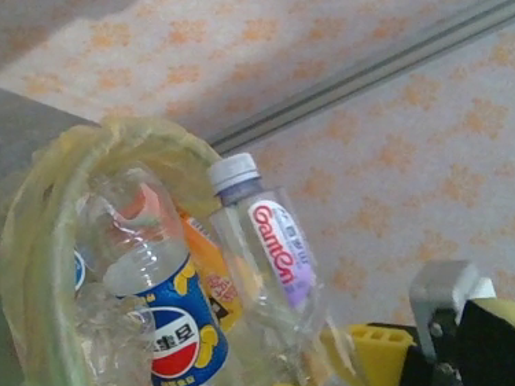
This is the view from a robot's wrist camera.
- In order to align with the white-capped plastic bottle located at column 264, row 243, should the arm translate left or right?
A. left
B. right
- B.
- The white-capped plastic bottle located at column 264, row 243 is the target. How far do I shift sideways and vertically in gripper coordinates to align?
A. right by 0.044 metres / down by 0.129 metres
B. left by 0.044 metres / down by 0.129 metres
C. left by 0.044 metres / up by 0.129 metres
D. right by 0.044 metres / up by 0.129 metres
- A.
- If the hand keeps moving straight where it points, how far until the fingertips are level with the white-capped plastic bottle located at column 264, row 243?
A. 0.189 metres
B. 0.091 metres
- A.
